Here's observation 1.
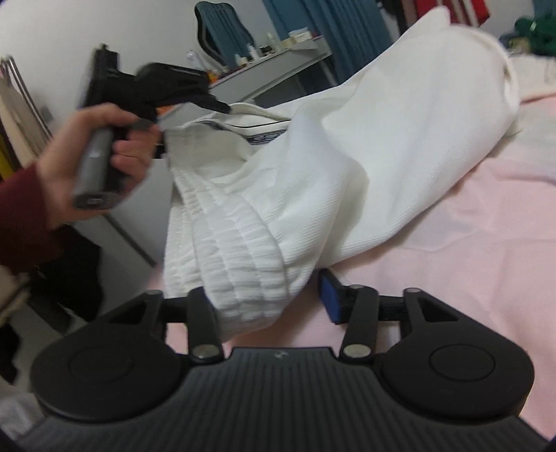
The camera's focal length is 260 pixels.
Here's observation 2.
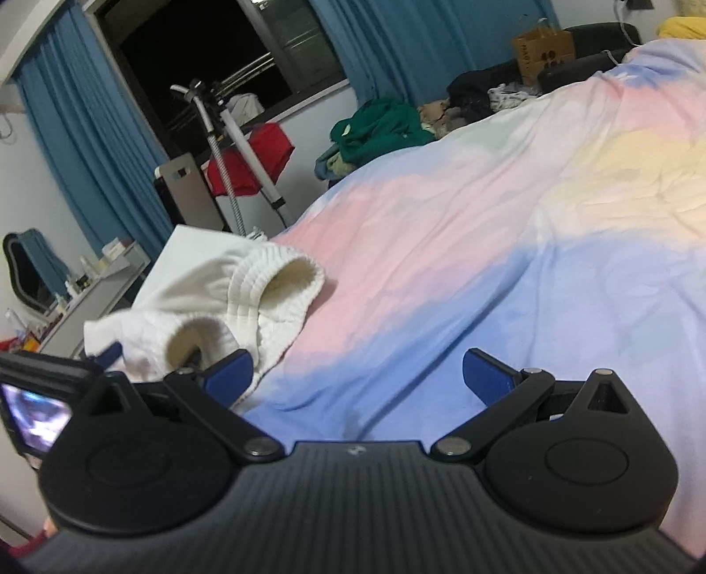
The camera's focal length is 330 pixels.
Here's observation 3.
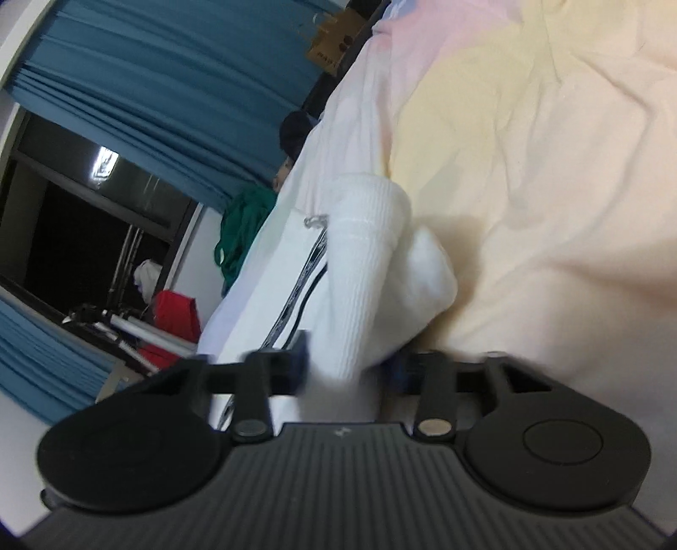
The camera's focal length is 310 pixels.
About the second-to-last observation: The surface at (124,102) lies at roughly one hundred thirty-eight centimetres from the camera.
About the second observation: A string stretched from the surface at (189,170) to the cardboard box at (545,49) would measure one hundred sixty-seven centimetres.
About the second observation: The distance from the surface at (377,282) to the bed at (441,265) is seven centimetres.
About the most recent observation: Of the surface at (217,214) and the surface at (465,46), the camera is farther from the surface at (217,214).
